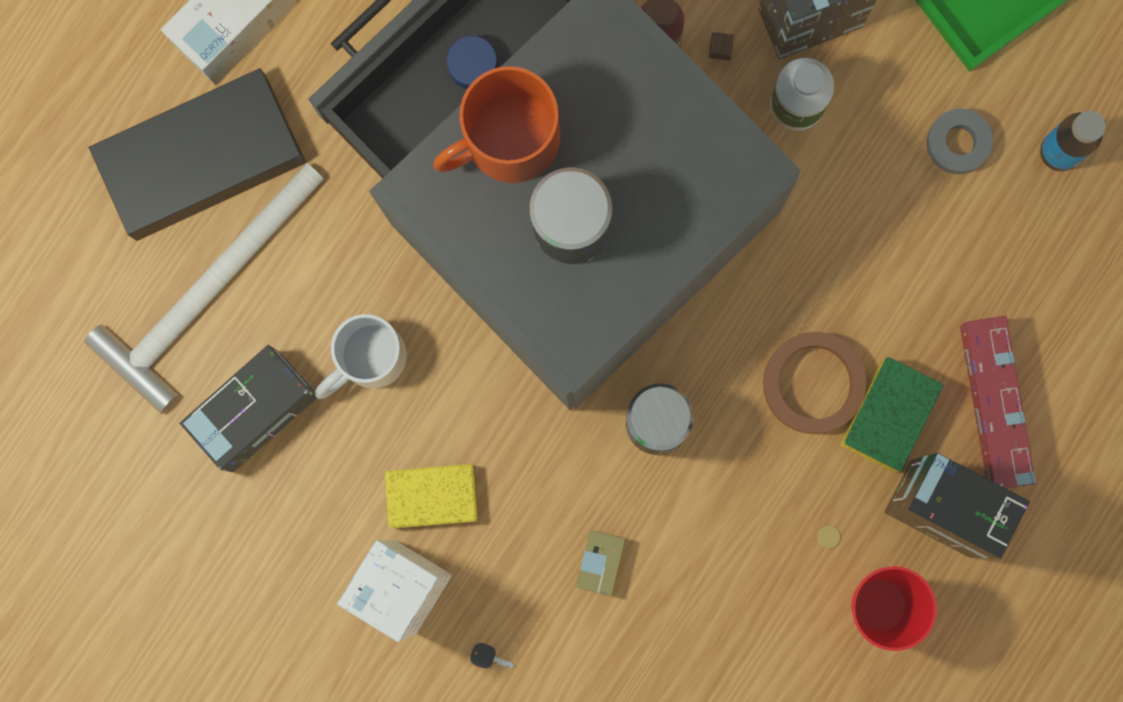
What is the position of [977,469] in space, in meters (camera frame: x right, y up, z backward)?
(0.431, -0.122, -2.196)

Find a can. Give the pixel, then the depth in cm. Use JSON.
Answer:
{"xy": [659, 419], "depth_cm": 208.5}

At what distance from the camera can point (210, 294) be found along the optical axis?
7.240 ft

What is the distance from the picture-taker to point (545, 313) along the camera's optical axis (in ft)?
6.57

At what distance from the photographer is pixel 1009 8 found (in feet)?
7.34

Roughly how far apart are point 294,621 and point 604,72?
2.148 ft

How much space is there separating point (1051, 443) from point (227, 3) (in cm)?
96.3

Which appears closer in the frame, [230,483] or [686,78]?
[686,78]

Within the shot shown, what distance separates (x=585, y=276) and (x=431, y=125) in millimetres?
247

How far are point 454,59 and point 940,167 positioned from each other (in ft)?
1.72

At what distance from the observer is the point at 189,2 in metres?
2.18

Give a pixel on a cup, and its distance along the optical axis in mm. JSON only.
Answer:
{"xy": [894, 608], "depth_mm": 2181}

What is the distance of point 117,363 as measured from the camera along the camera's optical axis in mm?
2198

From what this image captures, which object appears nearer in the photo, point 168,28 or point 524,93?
point 524,93

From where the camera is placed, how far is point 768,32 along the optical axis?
7.330 ft

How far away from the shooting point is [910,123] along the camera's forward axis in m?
2.23

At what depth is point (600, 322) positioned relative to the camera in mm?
2001

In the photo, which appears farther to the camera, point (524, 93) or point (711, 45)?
point (711, 45)

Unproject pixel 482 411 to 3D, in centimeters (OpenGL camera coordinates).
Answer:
(-8.2, -6.4, -221.2)
